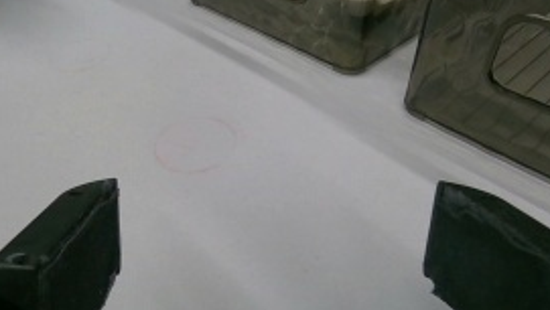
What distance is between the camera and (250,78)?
0.805ft

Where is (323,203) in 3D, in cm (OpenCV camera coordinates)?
(1.9, 2.0, 17.9)

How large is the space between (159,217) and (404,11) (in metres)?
0.171

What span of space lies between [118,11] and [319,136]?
19.2 centimetres

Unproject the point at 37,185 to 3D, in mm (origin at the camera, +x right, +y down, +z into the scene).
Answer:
(-107, 14, 187)

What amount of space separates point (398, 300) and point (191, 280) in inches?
2.77

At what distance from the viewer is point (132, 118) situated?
0.220 meters

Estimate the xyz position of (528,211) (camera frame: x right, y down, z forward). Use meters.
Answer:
(0.096, 0.022, 0.177)

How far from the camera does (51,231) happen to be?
0.068m

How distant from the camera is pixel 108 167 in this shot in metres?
0.195

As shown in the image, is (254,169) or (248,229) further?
(254,169)

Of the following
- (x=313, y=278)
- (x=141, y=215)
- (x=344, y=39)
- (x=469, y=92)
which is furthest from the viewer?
(x=344, y=39)

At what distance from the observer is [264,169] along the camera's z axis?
0.636 feet

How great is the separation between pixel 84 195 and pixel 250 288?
0.084 metres

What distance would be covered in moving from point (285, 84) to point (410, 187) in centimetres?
9.0

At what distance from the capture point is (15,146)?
0.678ft

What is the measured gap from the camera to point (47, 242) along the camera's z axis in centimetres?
6.5

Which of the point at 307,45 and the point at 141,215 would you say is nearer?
the point at 141,215

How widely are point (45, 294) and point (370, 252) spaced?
0.123m

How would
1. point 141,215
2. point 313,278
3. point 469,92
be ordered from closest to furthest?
point 313,278 → point 141,215 → point 469,92

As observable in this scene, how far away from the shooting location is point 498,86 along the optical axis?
7.31 inches

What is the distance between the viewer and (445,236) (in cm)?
9.4
